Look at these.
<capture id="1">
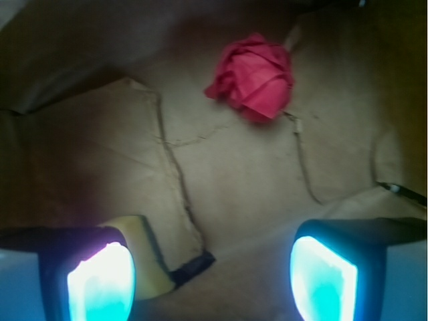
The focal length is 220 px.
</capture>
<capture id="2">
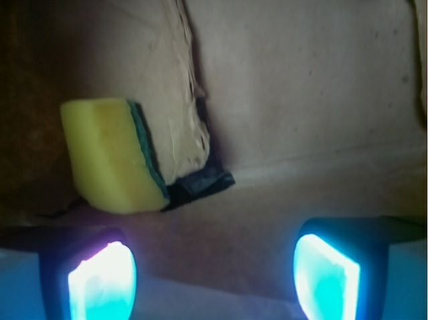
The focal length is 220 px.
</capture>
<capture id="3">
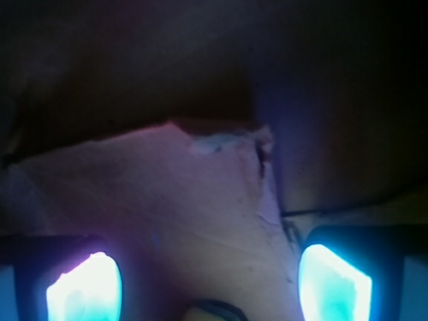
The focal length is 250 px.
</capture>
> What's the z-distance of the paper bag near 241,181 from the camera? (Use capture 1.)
18.3 centimeters
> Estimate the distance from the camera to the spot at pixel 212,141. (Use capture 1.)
18.3 centimeters
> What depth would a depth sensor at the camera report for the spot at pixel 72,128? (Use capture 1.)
17.8 centimeters
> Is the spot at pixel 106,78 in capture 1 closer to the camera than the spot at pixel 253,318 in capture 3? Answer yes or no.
No
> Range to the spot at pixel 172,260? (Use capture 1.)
17.5 centimeters
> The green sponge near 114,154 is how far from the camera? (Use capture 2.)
10.8 centimeters
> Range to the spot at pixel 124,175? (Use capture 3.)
8.3 centimeters
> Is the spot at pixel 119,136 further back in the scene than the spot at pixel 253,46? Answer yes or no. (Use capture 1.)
Yes
